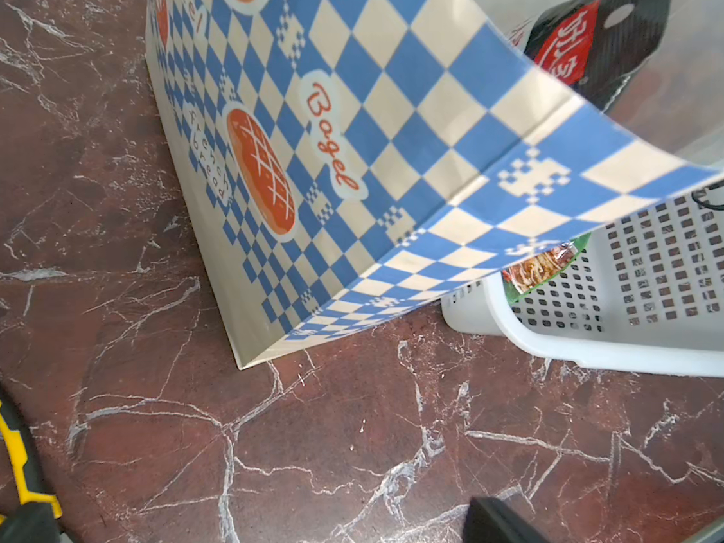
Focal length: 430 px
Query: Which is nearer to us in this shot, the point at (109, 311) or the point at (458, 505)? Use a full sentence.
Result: Of the two, the point at (109, 311) and the point at (458, 505), the one nearest the camera is the point at (109, 311).
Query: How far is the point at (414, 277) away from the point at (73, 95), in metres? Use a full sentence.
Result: The vector from the point at (414, 277) to the point at (73, 95) has a length of 0.335 metres.
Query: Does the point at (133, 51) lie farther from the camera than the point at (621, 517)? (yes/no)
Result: no
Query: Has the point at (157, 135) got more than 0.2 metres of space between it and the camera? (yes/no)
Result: yes
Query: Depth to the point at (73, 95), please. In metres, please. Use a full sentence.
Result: The distance from the camera to the point at (73, 95) is 0.317 metres.
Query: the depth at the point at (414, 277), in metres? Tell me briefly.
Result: The camera depth at the point at (414, 277) is 0.154 metres.
